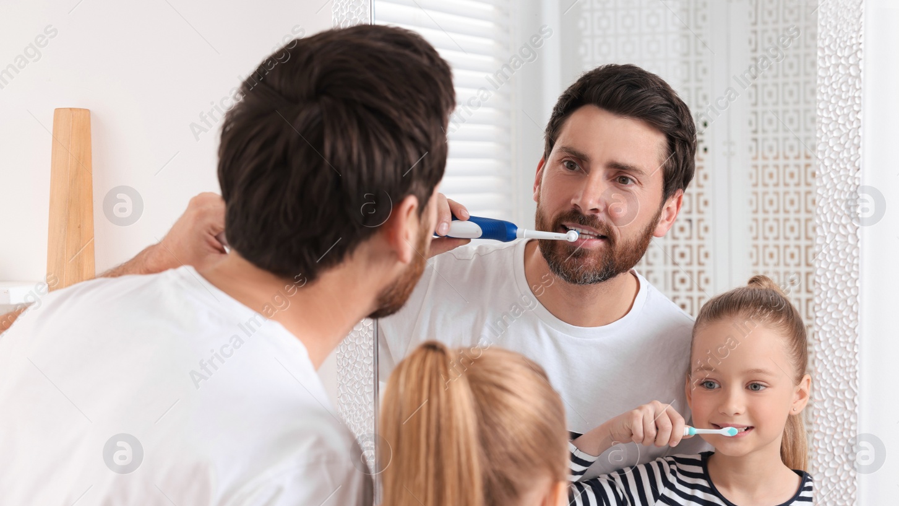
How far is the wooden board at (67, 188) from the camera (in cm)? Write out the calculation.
Edges: (70, 107), (70, 284)
Real span ~ 23.7 cm
Span in the image = 284 - 107 = 177 px
Focal length ~ 770 px
Distance from the camera = focal length * real span / span in the image = 770 * 23.7 / 177 = 103.1 cm
